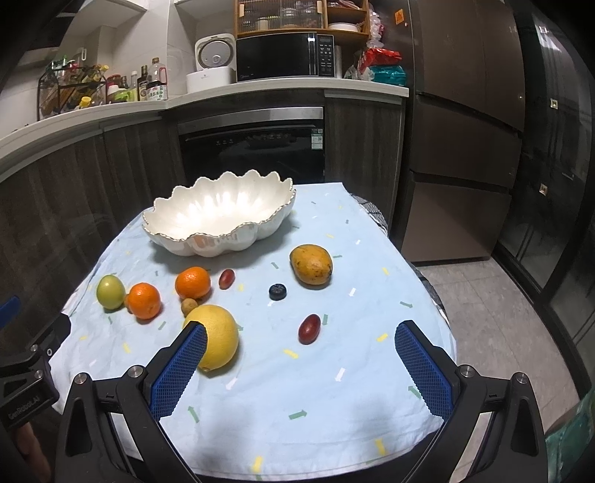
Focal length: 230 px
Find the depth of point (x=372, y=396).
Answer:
161 mm
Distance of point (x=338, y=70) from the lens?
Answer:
878 mm
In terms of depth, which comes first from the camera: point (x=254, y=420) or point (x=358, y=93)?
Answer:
point (x=254, y=420)
